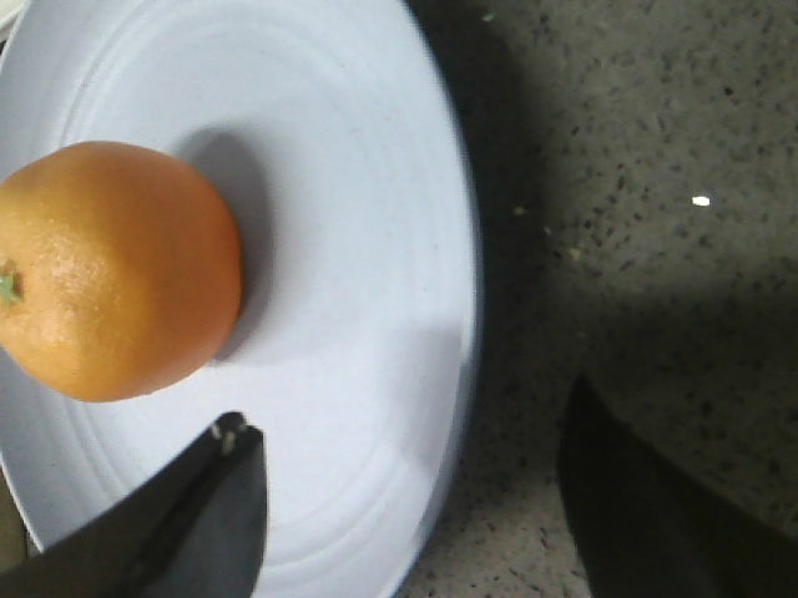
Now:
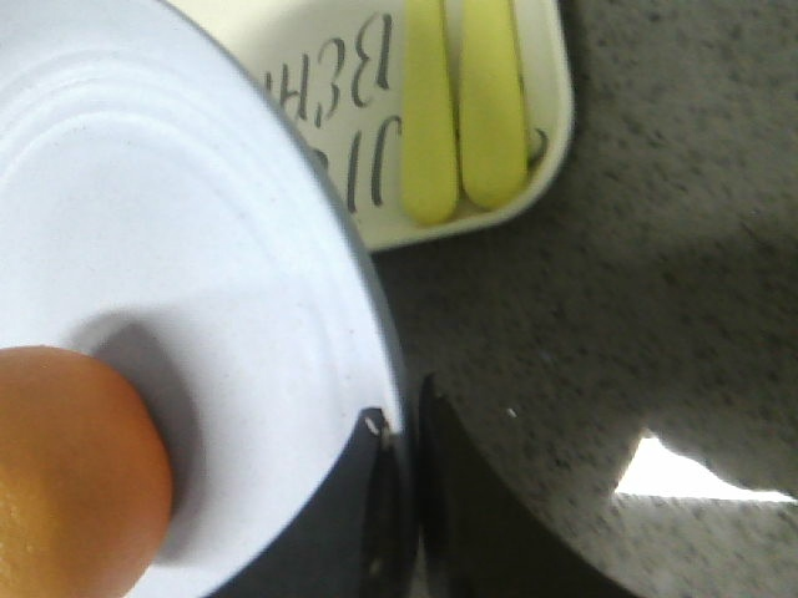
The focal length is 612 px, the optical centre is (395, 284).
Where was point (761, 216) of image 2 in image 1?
out of view
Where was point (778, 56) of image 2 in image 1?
out of view
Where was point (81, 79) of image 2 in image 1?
out of view
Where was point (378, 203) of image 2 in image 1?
out of view
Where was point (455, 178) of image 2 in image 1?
out of view
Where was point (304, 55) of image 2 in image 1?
out of view
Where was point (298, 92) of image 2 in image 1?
out of view
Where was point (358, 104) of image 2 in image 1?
out of view
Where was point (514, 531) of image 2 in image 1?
on the gripper
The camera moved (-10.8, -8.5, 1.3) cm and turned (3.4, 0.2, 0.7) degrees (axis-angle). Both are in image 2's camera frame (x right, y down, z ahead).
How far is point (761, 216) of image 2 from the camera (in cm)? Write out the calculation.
Match in image 1: out of view, so can't triangulate
Estimated depth: about 16.2 cm
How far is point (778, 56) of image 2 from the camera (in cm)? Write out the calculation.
Match in image 1: out of view, so can't triangulate
Estimated depth: about 16.0 cm
